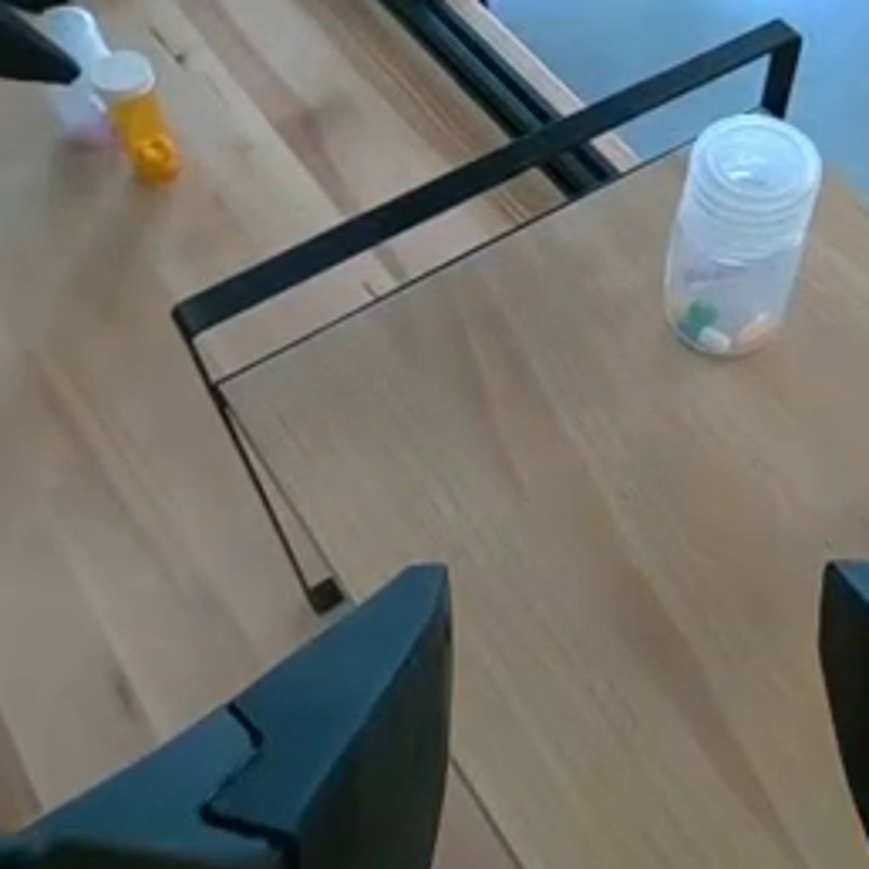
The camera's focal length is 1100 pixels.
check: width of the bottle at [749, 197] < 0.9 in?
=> no
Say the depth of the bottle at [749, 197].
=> about 10.3 in
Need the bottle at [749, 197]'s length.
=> about 2.6 in
